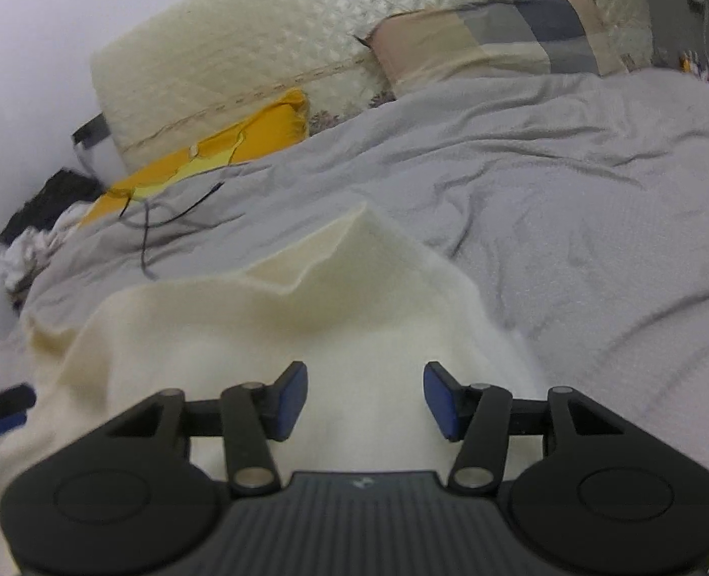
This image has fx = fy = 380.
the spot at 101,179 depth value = 1.053 m
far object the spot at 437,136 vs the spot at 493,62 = the spot at 493,62
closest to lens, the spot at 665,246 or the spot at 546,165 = the spot at 665,246
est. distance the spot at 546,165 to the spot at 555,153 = 0.033 m
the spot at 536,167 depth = 0.400 m
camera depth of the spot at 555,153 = 0.410 m
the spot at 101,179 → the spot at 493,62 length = 1.269 m
